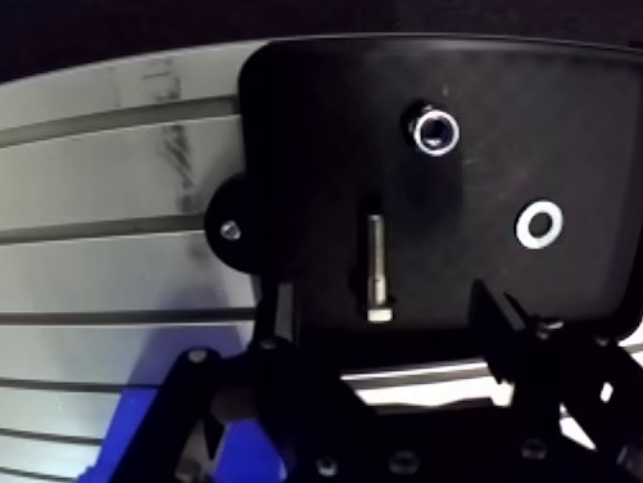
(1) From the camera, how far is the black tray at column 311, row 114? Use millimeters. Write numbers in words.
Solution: one hundred eighty-six millimetres
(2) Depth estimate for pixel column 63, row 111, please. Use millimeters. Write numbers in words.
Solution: one hundred eighty-five millimetres
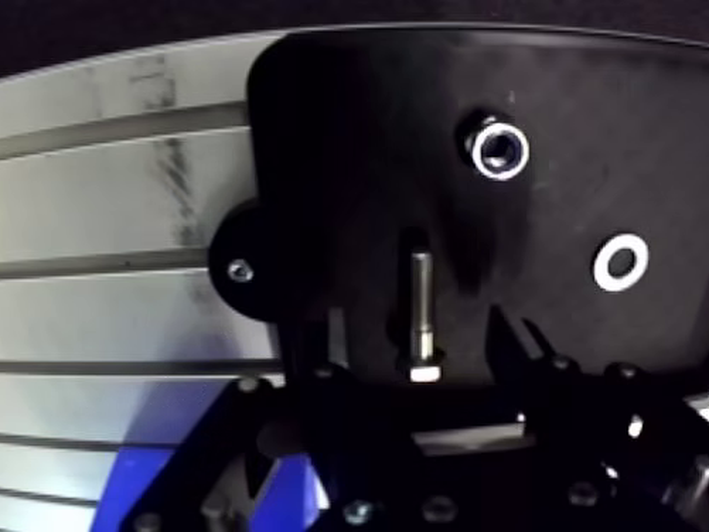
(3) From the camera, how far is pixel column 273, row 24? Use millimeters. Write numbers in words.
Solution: one hundred fifty-one millimetres
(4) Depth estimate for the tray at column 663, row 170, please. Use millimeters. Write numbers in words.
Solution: one hundred seventy-one millimetres
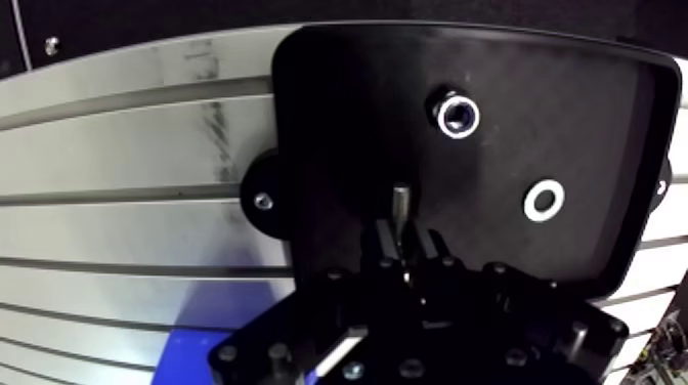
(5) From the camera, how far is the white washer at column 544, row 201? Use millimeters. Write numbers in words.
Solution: one hundred seventy-nine millimetres
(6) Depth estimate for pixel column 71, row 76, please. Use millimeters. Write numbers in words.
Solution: one hundred fifty-six millimetres
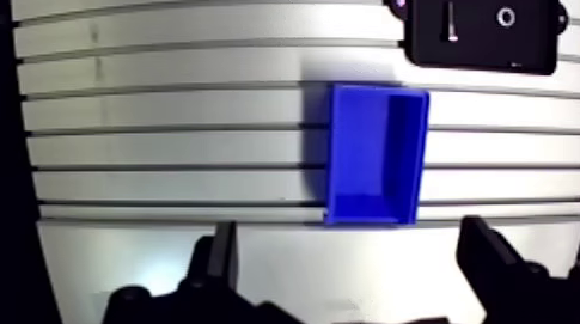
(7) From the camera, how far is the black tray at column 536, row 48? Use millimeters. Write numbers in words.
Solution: five hundred nine millimetres
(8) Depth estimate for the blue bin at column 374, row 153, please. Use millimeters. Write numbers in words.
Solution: five hundred fifty-four millimetres
